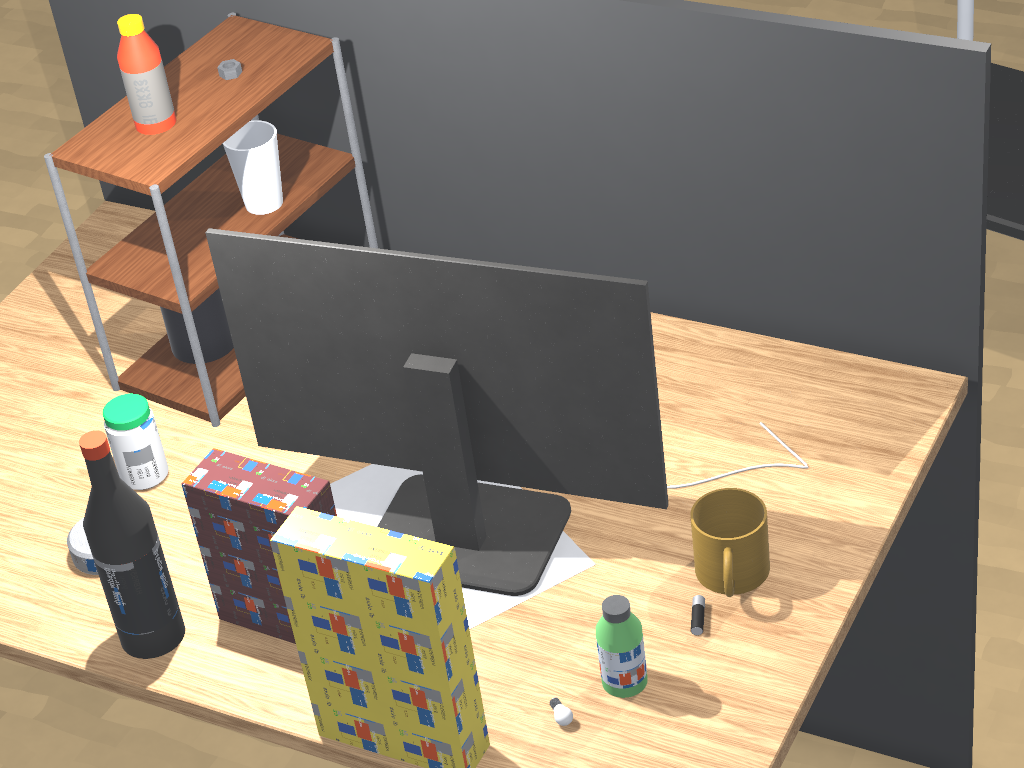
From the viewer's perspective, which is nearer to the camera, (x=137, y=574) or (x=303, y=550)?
(x=303, y=550)

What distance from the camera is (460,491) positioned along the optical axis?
252.9cm

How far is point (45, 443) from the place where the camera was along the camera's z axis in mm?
2850

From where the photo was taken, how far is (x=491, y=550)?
2.58m

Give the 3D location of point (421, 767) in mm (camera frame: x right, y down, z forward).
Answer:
(-97, 410, 2348)

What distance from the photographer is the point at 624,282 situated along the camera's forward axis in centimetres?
228.1

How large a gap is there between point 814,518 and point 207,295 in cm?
80.4

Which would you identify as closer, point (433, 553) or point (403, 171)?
point (433, 553)

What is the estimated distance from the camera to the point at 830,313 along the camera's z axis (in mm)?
2794

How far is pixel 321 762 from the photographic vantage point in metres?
3.40

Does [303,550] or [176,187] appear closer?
[303,550]

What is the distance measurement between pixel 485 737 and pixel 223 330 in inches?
31.56

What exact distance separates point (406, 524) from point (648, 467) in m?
0.35

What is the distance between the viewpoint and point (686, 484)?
2.64 m

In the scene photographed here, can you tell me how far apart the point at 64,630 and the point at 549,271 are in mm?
745

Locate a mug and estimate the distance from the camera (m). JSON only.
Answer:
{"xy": [730, 541], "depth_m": 2.443}

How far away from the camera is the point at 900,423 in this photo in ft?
8.82

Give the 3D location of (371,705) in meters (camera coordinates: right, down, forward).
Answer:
(-0.148, 0.339, 2.318)
